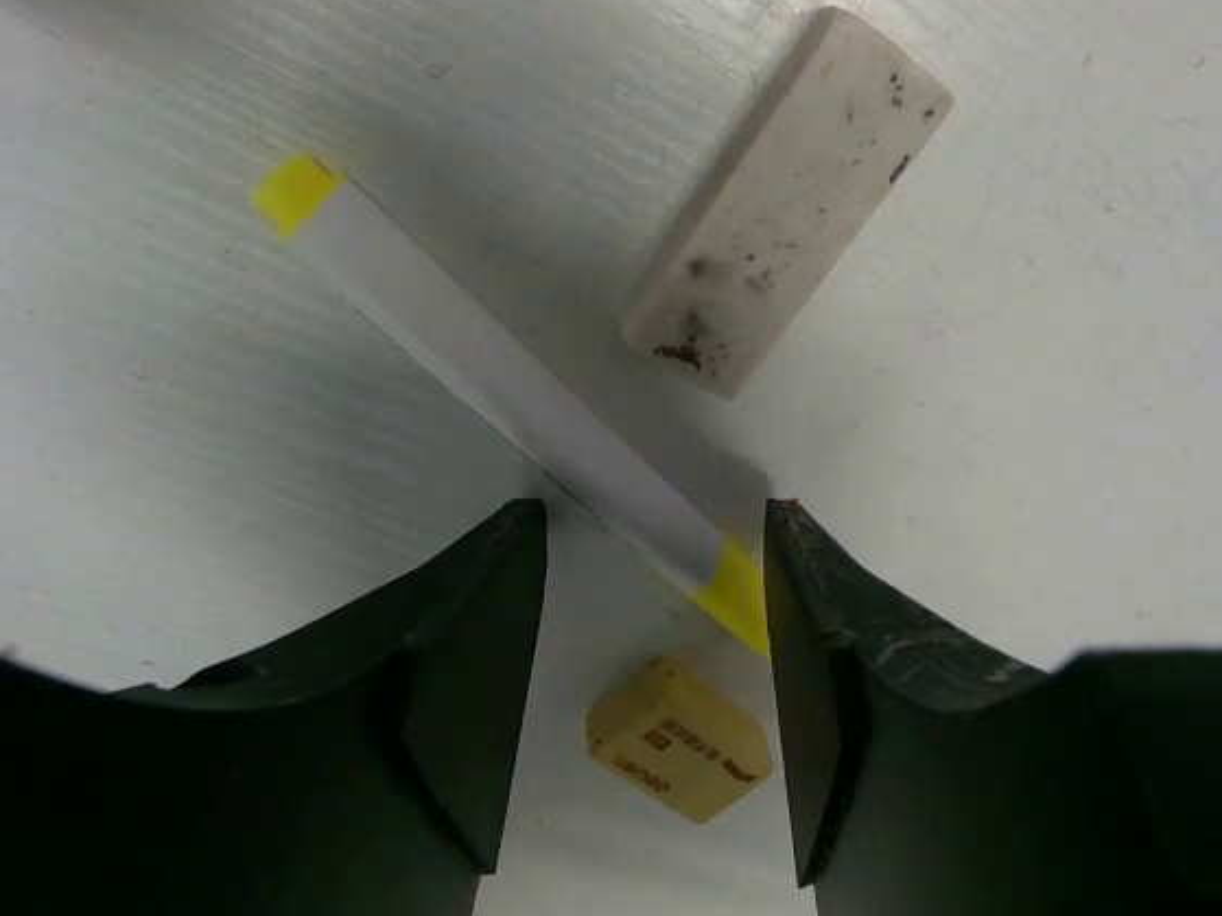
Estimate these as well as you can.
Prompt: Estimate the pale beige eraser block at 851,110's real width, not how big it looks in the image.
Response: 22 millimetres

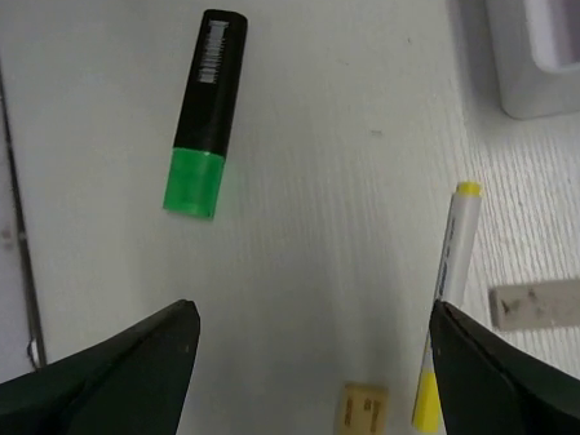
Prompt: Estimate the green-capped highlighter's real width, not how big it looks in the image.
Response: 26 millimetres

